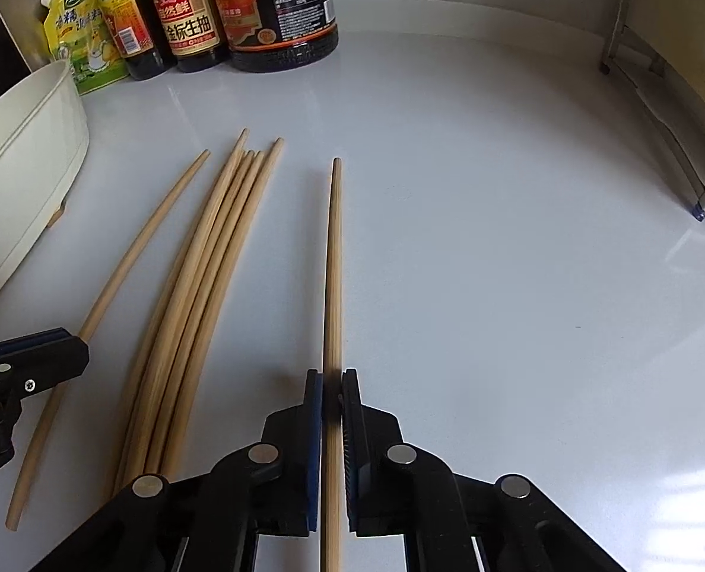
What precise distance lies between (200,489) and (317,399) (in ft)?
0.155

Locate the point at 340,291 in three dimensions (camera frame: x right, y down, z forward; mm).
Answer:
(-5, 2, 152)

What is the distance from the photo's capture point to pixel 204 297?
156 mm

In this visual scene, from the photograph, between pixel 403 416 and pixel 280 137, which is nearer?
pixel 403 416

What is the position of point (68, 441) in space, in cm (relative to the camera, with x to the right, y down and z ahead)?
(-13.7, 7.5, 12.5)

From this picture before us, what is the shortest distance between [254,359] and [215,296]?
35mm

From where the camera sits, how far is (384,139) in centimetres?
21.1

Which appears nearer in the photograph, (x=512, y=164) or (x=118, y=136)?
(x=512, y=164)

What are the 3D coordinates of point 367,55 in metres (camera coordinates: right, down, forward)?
(0.016, -0.204, 0.277)

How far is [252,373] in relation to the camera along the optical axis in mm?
142

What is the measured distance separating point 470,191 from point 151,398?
18.5 cm

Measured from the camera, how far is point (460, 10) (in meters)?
0.274

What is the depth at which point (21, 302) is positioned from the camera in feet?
0.554

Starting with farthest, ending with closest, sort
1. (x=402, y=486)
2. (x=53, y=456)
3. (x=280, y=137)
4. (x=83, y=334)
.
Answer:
1. (x=280, y=137)
2. (x=83, y=334)
3. (x=53, y=456)
4. (x=402, y=486)

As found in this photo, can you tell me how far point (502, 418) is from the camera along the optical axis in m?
0.128

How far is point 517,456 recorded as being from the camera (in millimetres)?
120

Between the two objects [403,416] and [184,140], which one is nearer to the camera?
[403,416]

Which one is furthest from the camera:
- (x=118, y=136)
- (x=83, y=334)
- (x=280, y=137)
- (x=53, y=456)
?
(x=118, y=136)

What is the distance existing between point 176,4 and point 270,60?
112 mm

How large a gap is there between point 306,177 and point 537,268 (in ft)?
0.431

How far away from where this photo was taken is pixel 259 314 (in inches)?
6.14

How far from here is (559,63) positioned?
0.276 m

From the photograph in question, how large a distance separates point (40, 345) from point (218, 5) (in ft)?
0.934
